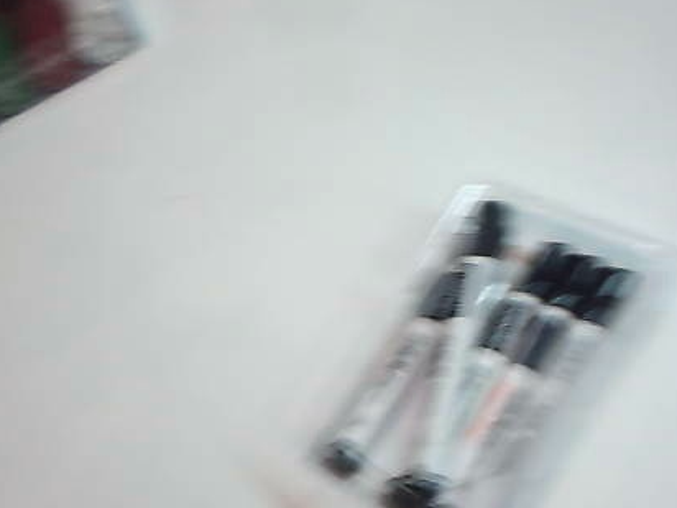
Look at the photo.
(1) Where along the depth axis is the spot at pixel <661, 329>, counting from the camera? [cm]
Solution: 35 cm
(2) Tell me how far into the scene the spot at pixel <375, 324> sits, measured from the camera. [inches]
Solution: 15 in
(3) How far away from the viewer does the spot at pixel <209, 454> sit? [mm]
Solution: 376 mm
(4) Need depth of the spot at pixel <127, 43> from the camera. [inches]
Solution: 21 in
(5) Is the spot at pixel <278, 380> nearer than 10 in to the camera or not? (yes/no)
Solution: no
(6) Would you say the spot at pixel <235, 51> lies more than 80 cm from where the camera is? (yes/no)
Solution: no
